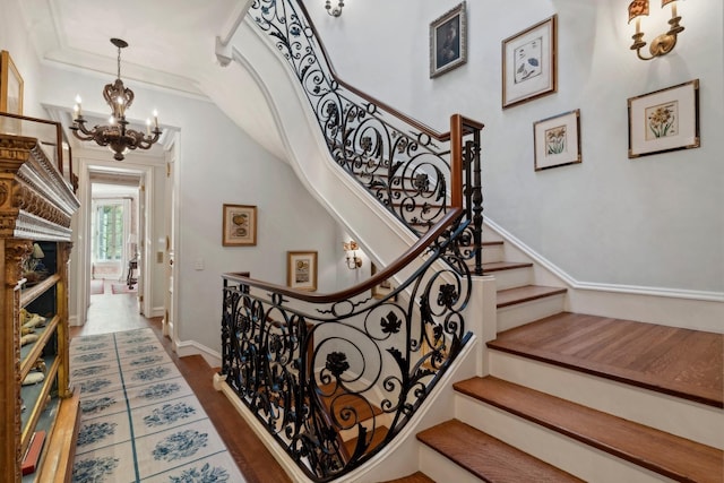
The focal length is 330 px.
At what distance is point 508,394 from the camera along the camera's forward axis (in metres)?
1.60

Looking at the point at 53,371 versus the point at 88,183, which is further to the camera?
the point at 88,183

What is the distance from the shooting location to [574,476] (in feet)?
4.21

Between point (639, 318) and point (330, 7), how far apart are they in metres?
4.99

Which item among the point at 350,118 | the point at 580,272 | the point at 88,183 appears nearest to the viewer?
the point at 580,272

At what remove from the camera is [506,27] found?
3156 mm

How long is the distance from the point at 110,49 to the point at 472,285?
3.73m

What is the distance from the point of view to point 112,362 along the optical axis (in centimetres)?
337

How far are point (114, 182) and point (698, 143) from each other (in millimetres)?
7951

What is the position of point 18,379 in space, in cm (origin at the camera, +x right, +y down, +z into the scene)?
(-107, 43, 103)

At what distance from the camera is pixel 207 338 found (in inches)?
155

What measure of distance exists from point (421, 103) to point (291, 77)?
1648mm

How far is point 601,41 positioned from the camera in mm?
2533

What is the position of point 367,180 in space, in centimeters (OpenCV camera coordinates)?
(5, -56, 303)

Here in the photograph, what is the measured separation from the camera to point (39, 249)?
1.82 meters

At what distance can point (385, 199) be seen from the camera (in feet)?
8.95

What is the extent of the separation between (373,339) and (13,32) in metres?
3.14

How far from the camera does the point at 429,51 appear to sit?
12.9ft

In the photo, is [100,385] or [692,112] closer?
[692,112]

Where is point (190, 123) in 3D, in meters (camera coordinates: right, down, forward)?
(-2.00, -1.37, 3.86)

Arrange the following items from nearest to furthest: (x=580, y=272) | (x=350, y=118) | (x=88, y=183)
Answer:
1. (x=580, y=272)
2. (x=350, y=118)
3. (x=88, y=183)

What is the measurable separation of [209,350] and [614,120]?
14.8 feet

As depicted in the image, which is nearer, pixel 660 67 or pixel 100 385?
pixel 660 67
